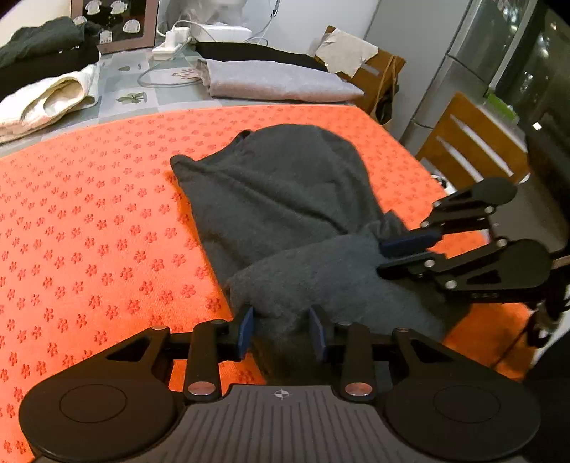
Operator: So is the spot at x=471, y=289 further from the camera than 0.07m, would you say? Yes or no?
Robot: yes
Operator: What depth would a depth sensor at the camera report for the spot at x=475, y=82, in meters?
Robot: I'd say 0.871m.
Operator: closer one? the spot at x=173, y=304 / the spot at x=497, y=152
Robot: The spot at x=173, y=304 is nearer the lens.
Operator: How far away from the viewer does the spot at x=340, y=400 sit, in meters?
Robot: I'd estimate 0.057m.
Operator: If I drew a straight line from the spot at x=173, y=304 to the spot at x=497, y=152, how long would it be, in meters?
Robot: I get 1.054m.
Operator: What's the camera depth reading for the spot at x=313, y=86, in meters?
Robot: The camera is 0.423m from the spot at x=313, y=86.
